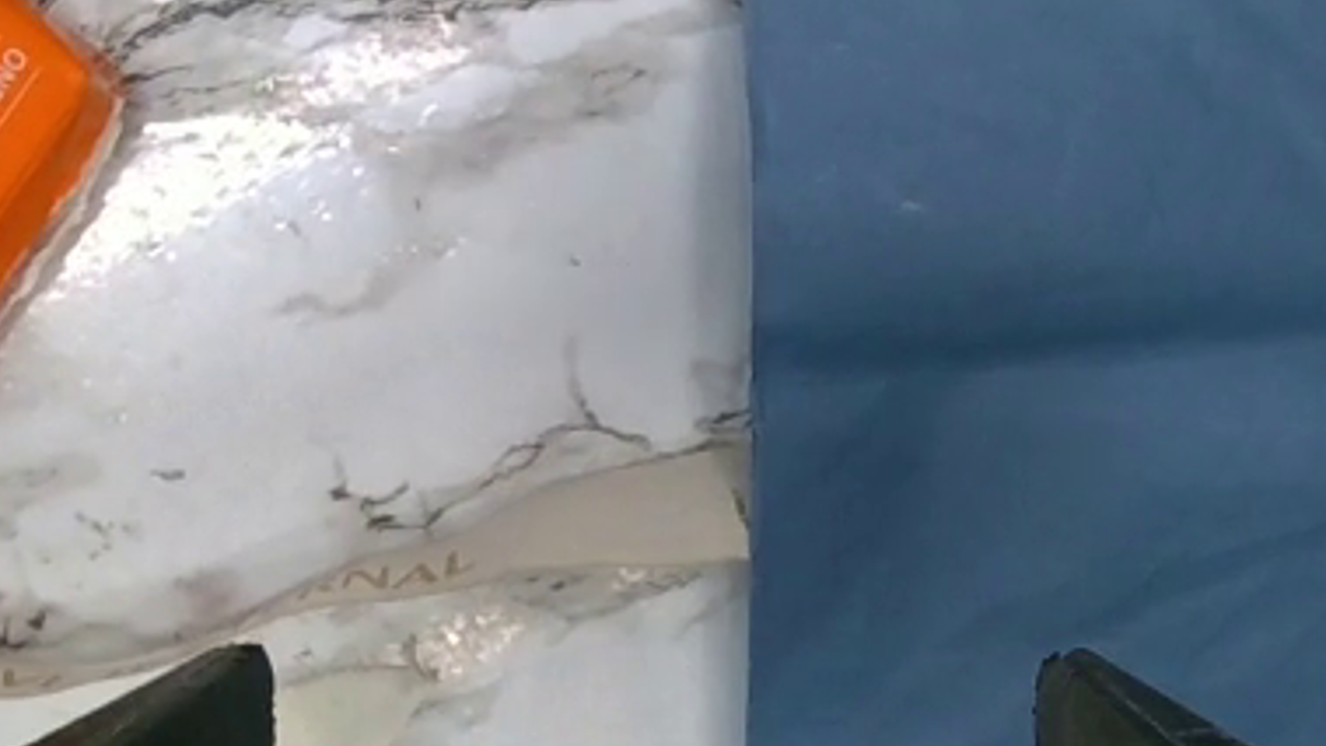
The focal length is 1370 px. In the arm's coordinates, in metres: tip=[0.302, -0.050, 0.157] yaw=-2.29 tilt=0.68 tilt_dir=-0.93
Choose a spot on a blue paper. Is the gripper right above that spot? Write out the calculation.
Blue paper: at (1282, 113)
Spot straight below the gripper: (563, 459)
Gap right in the image ≈ 0.156 m
Gap up in the image ≈ 0.070 m
Image right, in the arm's axes = (cos(yaw), sin(yaw)) = (cos(-2.29), sin(-2.29)) = (-0.659, -0.752)
Image up, in the arm's axes = (-sin(yaw), cos(yaw)) = (0.752, -0.659)
Move = gap right × image right + gap up × image up = 0.156 × (-0.659, -0.752) + 0.070 × (0.752, -0.659) = (-0.050, -0.163) m
Goal = tip + move = (0.302, -0.050) + (-0.050, -0.163) = (0.252, -0.213) m
Length of the move = √((-0.050)² + (-0.163)²) = 0.170 m
Lined up (within 0.02 m)? 0.170 ≥ 0.02, so no
